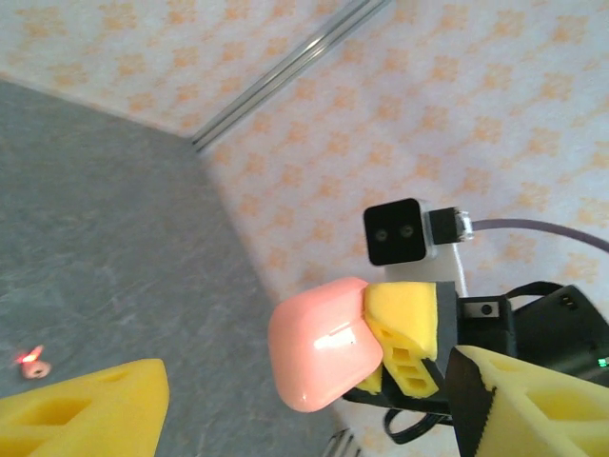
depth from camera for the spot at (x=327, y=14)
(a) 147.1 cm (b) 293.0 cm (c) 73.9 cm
(c) 73.9 cm
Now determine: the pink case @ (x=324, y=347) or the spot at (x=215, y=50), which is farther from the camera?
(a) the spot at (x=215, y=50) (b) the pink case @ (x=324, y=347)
(a) the spot at (x=215, y=50)
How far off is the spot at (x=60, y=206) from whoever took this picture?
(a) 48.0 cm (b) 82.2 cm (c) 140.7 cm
(a) 48.0 cm
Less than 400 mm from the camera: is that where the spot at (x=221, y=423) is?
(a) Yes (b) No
(b) No
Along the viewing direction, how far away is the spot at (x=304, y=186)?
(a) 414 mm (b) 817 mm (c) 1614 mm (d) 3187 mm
(b) 817 mm
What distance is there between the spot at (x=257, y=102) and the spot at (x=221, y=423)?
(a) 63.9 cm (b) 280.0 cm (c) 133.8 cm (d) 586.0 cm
(a) 63.9 cm
